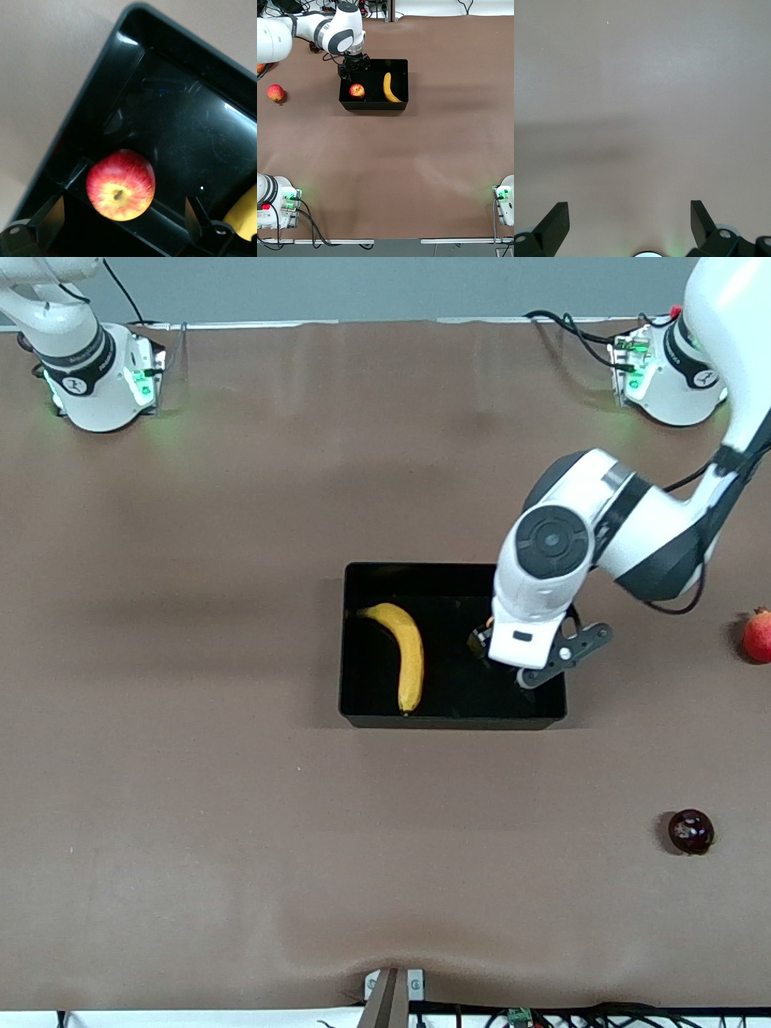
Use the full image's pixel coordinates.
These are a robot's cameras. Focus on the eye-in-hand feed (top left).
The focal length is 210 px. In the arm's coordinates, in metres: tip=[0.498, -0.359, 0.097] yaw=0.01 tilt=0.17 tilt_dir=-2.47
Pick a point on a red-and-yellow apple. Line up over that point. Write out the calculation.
Red-and-yellow apple: at (120, 185)
Where the gripper would land: (132, 186)
Gap right in the picture ≈ -0.012 m
Gap up in the picture ≈ 0.001 m
Picture right, in the arm's axes = (cos(yaw), sin(yaw)) = (cos(0.01), sin(0.01)) = (1.000, 0.010)
Picture up, in the arm's axes = (-sin(yaw), cos(yaw)) = (-0.010, 1.000)
Move = gap right * picture right + gap up * picture up = -0.012 * (1.000, 0.010) + 0.001 * (-0.010, 1.000) = (-0.012, 0.001) m
New position = tip + move = (0.498, -0.359) + (-0.012, 0.001) = (0.486, -0.358) m
Length of the move = sqrt((-0.012)^2 + 0.001^2) = 0.012 m
Already lined up (within 0.02 m)? 0.012 < 0.02, so yes
